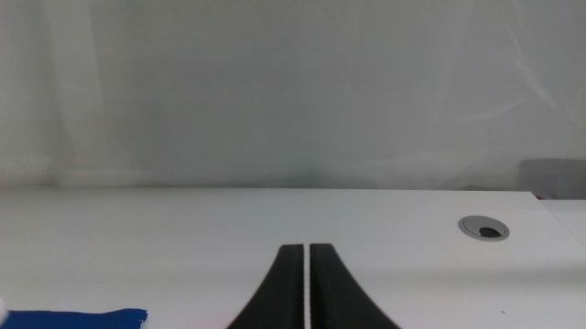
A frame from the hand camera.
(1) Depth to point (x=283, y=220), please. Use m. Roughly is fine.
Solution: 0.52 meters
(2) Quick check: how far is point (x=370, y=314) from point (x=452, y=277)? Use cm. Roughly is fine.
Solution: 38 centimeters
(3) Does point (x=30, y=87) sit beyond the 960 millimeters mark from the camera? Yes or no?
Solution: no
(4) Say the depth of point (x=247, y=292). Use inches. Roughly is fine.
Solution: 16 inches
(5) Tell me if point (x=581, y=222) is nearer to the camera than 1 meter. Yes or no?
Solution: yes
